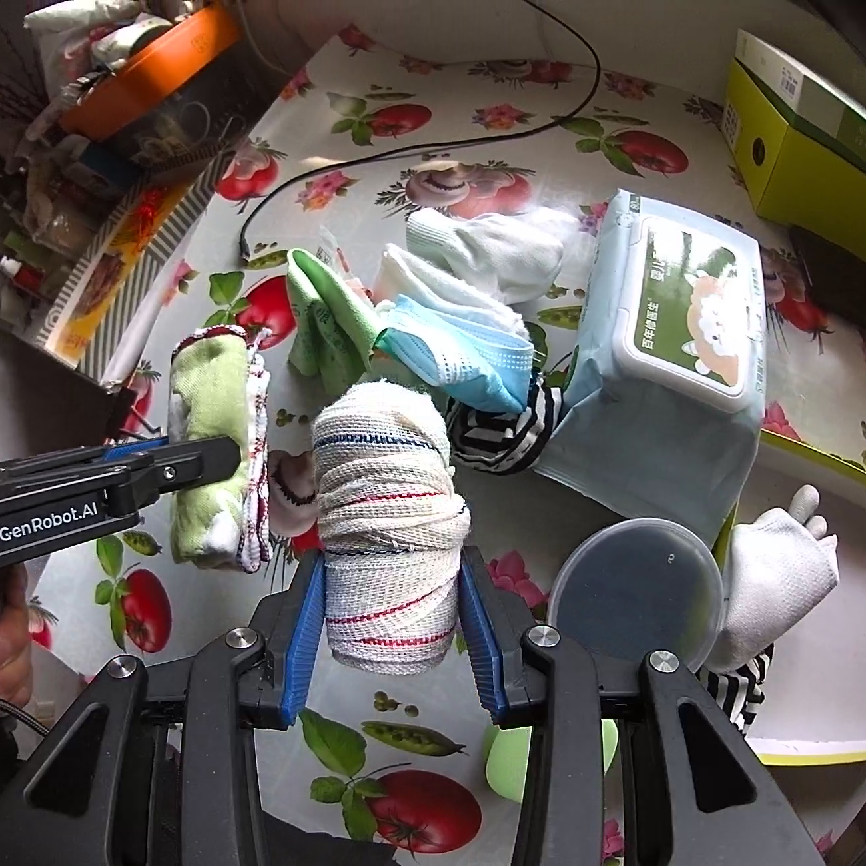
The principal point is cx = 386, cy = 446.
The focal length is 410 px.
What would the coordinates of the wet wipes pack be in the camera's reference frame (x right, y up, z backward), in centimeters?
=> 10.9, 3.0, -12.5
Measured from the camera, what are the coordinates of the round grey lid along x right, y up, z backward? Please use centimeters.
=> 9.0, -5.1, -12.2
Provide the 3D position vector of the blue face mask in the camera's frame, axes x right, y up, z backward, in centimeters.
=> 2.5, 3.3, -14.5
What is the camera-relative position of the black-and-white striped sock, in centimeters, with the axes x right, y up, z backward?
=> 5.1, 0.8, -17.9
